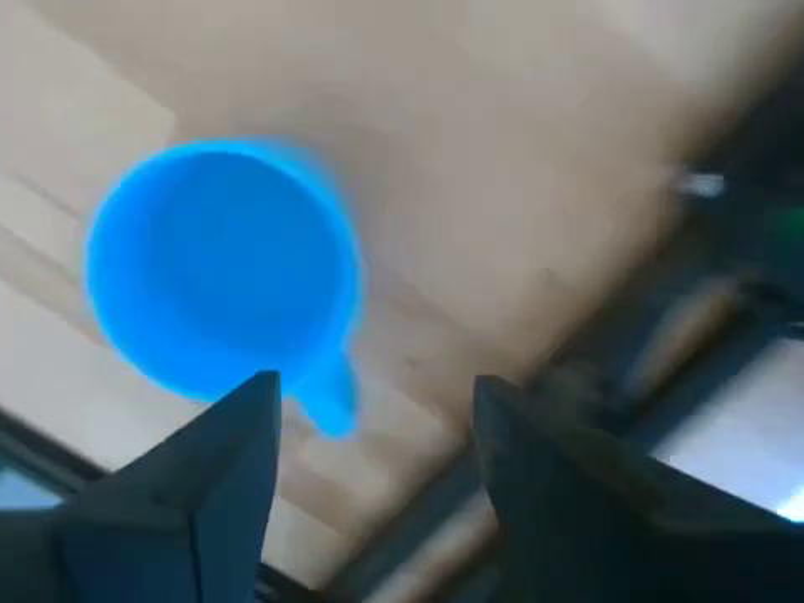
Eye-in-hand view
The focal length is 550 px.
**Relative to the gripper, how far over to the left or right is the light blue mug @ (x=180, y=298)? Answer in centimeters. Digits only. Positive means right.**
-6.6

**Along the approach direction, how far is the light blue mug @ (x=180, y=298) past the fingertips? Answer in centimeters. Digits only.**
8.9

